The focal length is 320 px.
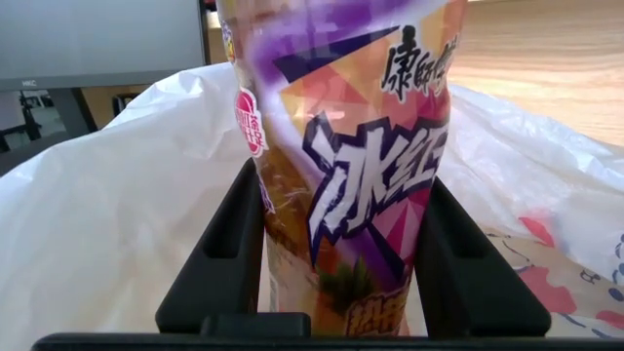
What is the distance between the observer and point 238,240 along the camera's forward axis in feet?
0.283

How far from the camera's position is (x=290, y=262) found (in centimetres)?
9.1

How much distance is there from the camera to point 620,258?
16.8 cm

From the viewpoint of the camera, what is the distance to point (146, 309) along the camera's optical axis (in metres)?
0.120

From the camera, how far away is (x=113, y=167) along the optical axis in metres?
0.103

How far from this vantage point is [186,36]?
37.6 cm

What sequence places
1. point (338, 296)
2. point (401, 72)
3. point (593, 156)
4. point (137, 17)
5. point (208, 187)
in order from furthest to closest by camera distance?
point (137, 17) > point (593, 156) > point (208, 187) > point (338, 296) > point (401, 72)

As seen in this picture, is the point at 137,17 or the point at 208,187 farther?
the point at 137,17

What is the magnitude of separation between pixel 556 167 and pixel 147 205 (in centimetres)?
21.3

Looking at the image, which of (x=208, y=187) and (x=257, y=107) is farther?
(x=208, y=187)

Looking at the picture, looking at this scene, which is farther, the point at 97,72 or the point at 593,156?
the point at 97,72

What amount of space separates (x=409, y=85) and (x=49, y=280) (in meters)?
0.100

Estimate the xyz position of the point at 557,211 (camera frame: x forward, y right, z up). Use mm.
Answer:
(185, 145, -20)

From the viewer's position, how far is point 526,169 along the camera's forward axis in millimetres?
191

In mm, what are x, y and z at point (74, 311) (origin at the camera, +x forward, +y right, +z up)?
(91, -67, -38)

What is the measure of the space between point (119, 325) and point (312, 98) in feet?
0.335

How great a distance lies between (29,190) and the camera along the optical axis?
0.081 m

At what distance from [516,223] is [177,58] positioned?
383 millimetres

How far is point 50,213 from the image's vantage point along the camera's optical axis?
3.32 inches

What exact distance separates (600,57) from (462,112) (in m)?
0.251

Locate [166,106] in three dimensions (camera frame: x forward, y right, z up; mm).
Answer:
(116, -52, 26)

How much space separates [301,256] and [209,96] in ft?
0.251

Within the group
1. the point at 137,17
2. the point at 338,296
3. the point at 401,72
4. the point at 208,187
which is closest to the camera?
the point at 401,72
